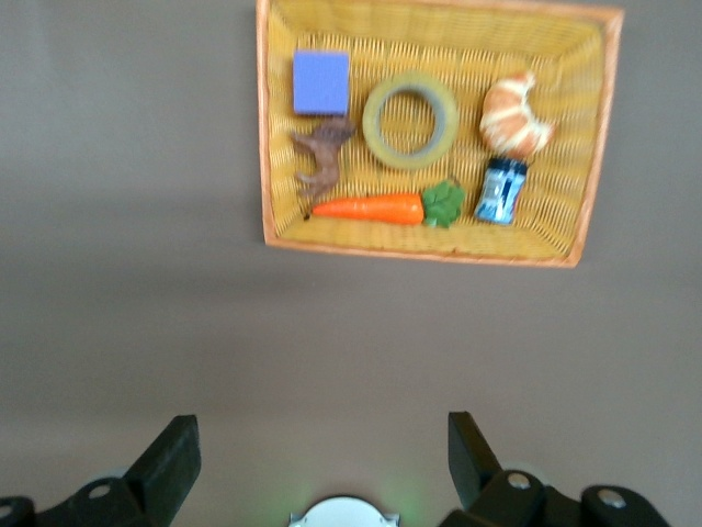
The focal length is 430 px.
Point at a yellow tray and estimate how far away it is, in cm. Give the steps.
Location: (468, 43)
Edges: (259, 120), (605, 137)
Span in the image = √((605 - 259)² + (137 - 120)²) = 346 px
Physical span ≈ 39.5 cm
Depth = focal length · physical span / span in the image = 430 · 39.5 / 346 = 49.1 cm
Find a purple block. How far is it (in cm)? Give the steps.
Location: (320, 71)
Edges: (321, 52), (321, 113)
Span in the image = 113 - 52 = 61 px
Physical span ≈ 6.3 cm
Depth = focal length · physical span / span in the image = 430 · 6.3 / 61 = 44.4 cm
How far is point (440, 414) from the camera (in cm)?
65.3
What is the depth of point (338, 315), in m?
0.61
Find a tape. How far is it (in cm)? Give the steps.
Location: (418, 82)
Edges: (410, 71), (410, 168)
Span in the image = 168 - 71 = 97 px
Physical span ≈ 10.9 cm
Depth = focal length · physical span / span in the image = 430 · 10.9 / 97 = 48.3 cm
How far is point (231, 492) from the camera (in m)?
0.69
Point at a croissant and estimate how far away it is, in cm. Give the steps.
Location: (510, 129)
Edges: (498, 81), (528, 156)
Span in the image = √((528 - 498)² + (156 - 81)²) = 81 px
Physical span ≈ 9.4 cm
Depth = focal length · physical span / span in the image = 430 · 9.4 / 81 = 49.9 cm
